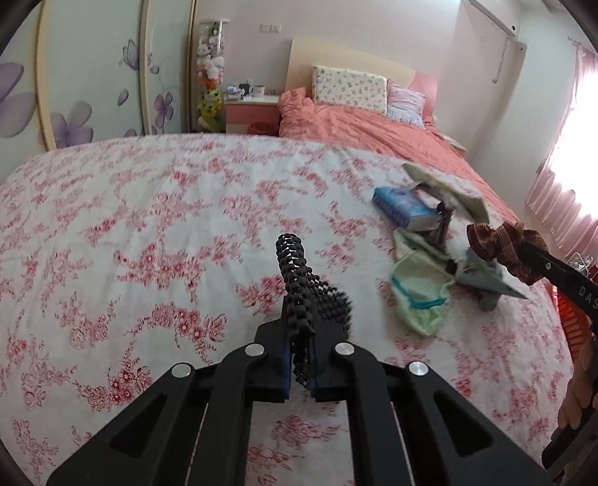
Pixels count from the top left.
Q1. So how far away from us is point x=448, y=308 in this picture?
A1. The camera is 0.180 meters from point x=448, y=308.

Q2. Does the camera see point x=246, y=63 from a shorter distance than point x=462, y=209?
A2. no

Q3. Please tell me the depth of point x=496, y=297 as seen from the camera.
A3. The depth is 0.174 meters.

